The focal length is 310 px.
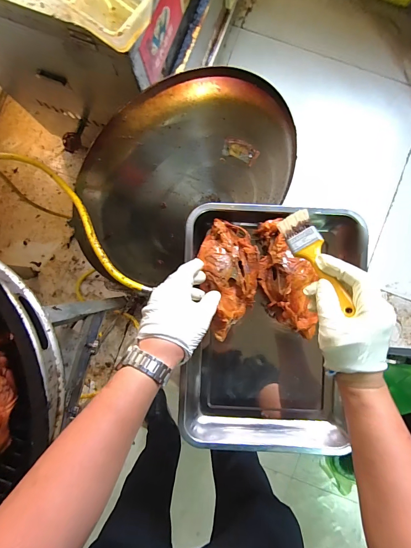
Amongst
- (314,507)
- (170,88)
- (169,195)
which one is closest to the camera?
(170,88)

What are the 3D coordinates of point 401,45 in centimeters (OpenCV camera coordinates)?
(75.8, -88.3, 119.9)

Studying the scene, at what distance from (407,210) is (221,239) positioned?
3.357ft

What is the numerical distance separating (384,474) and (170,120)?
0.69 meters

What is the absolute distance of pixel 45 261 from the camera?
1229mm

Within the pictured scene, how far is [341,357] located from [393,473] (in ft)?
0.40

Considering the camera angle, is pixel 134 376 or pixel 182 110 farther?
pixel 182 110

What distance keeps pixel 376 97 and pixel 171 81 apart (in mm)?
1035

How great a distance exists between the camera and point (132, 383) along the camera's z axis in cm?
33.3

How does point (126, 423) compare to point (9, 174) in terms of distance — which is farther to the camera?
point (9, 174)

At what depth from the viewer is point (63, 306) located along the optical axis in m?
0.67

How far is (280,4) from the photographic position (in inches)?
48.46

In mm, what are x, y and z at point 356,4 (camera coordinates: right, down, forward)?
(587, -1050, 1212)

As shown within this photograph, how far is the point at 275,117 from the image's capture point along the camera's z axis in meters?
0.80

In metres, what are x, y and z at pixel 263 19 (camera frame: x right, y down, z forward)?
(0.234, -1.022, 1.247)

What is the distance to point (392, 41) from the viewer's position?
1211 millimetres

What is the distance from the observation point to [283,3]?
122.9 centimetres

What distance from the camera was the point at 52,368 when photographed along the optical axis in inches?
22.28

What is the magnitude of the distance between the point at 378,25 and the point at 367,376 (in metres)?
1.47

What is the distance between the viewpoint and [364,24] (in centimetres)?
122.7

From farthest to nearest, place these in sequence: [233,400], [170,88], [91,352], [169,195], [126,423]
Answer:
[91,352], [169,195], [170,88], [233,400], [126,423]

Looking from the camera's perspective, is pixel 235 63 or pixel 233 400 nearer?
pixel 233 400

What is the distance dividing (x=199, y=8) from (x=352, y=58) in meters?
0.81
